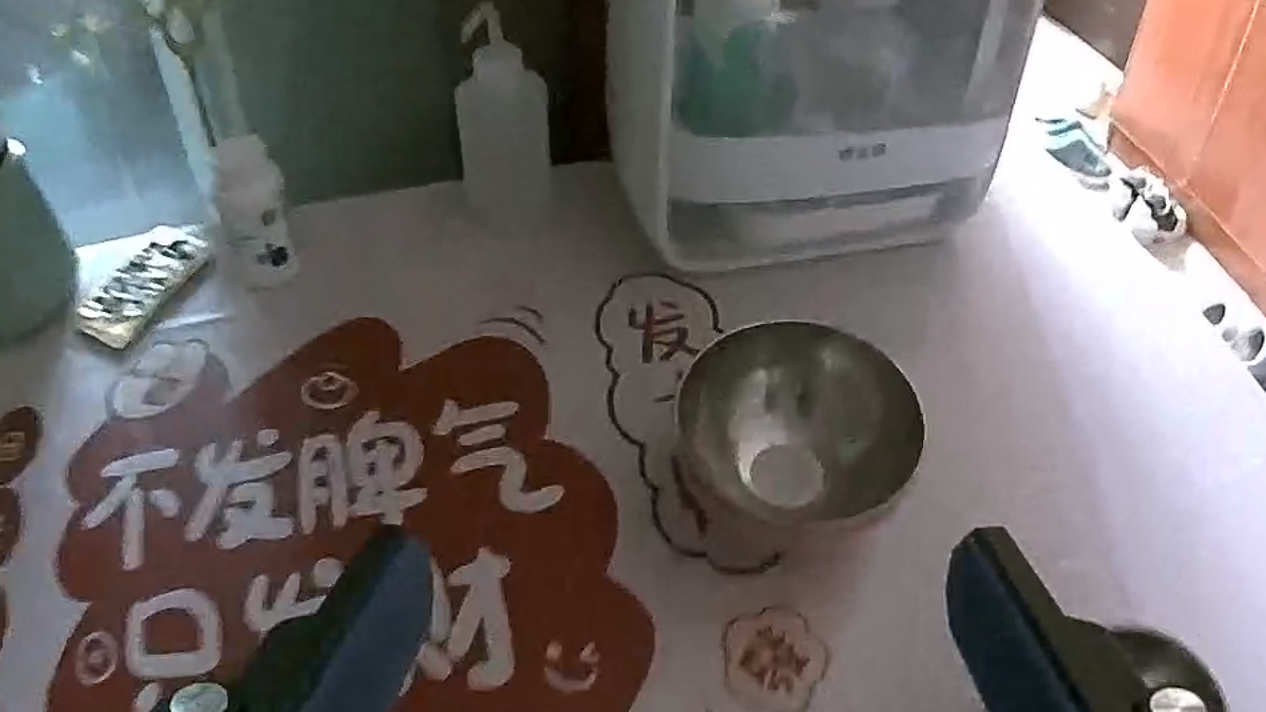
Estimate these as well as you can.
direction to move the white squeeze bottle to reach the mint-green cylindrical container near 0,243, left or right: left
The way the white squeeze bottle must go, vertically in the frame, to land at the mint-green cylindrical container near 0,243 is down.
